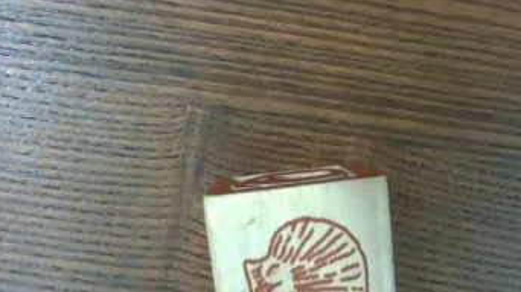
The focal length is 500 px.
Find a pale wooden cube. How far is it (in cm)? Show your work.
Position in the image: (299, 239)
Edge pixels: (214, 277), (392, 256)
Apparent size = sqrt((392 - 214)**2 + (277 - 256)**2) = 179 px
Physical size ~ 2.9 cm
Depth = focal length * physical size / apparent size = 500 * 2.9 / 179 = 8.1 cm
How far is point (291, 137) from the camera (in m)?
0.107
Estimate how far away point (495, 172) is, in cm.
11.2
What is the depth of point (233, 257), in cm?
7.9
